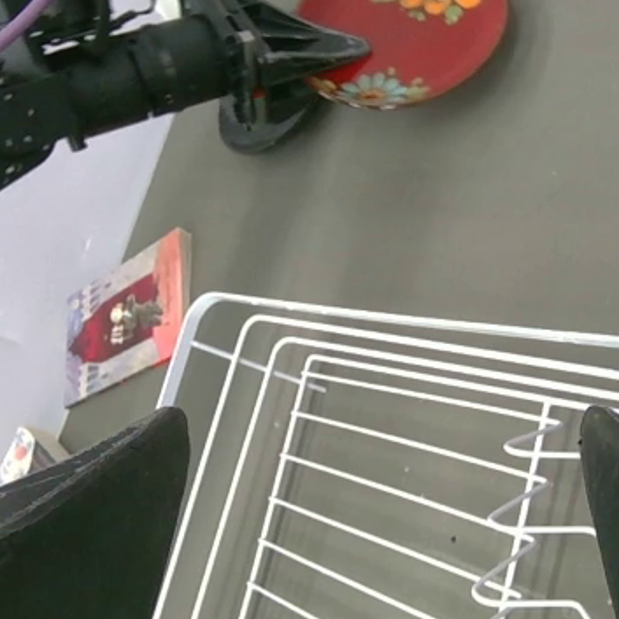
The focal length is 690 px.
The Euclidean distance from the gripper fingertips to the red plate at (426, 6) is four hundred thirty-six millimetres.
